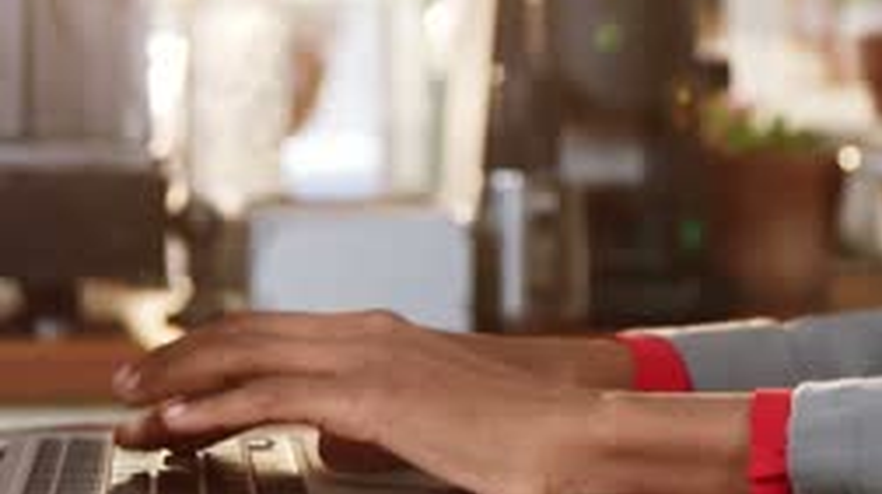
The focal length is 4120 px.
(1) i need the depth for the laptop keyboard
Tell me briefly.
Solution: Relative to the camera, the laptop keyboard sits at a depth of 1.71 meters.
